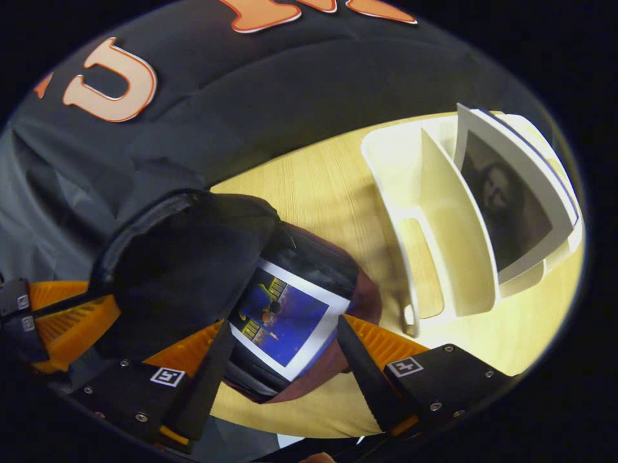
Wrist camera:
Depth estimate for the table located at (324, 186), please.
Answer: Close to 17.5 inches.
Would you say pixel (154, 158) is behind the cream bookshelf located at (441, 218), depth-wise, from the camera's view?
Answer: Yes
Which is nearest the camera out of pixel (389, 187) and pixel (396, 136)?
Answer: Going with pixel (396, 136).
